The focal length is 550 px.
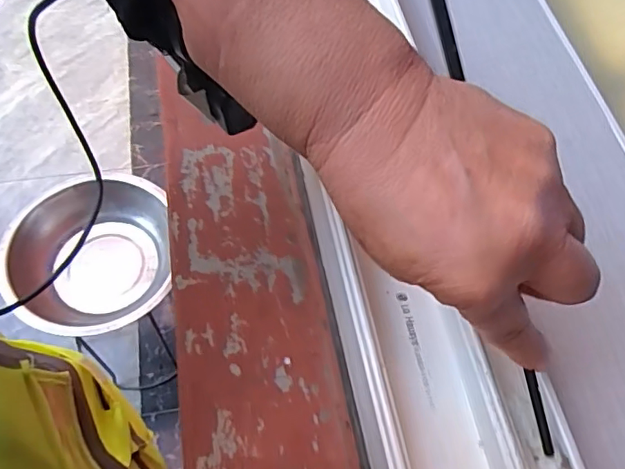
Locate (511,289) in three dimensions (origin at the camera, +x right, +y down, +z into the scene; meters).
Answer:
(0.070, 0.020, 0.194)

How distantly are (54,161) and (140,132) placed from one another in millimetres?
287

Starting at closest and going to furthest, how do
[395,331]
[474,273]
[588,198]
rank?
[474,273]
[395,331]
[588,198]

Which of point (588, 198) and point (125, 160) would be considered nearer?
point (588, 198)

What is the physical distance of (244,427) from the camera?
30.0 cm

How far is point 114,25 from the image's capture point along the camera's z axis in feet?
6.829

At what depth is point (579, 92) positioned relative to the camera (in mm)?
389

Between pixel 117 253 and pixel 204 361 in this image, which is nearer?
pixel 204 361

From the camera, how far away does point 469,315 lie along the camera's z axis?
0.636 ft

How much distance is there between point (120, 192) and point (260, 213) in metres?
0.886

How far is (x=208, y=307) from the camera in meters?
0.333

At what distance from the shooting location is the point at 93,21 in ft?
6.782

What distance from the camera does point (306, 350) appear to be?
12.73 inches

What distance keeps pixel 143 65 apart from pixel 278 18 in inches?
77.68

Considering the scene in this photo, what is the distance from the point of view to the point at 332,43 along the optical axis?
0.607 ft

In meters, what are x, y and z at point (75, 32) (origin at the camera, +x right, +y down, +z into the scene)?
(-0.911, -0.775, 2.085)

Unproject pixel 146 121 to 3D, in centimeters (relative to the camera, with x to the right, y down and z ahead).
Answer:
(-56.3, -38.5, 184.8)

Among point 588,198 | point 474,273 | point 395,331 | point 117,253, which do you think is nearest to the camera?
point 474,273

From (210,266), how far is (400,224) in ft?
0.615

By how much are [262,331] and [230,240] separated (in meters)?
0.067

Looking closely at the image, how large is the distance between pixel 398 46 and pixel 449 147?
0.041 m

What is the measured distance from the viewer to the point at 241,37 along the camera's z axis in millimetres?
185

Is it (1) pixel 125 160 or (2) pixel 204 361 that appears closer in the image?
(2) pixel 204 361
